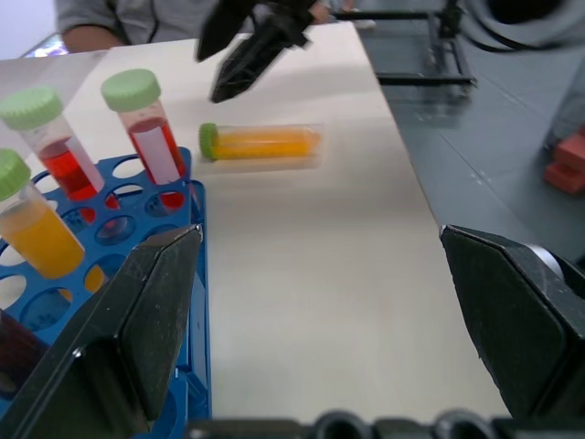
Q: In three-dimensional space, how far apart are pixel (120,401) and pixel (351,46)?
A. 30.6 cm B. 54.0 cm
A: B.
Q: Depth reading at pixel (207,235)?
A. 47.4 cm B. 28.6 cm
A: B.
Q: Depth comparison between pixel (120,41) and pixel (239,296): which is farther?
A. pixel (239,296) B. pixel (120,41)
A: B.
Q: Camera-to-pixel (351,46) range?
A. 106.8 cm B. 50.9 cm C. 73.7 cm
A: B.
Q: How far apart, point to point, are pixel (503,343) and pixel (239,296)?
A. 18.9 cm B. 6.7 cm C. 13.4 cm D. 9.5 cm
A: A.
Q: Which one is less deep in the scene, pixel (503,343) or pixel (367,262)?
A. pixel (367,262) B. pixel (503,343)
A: B.
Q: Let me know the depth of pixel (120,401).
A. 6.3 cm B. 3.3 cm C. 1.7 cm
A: A.
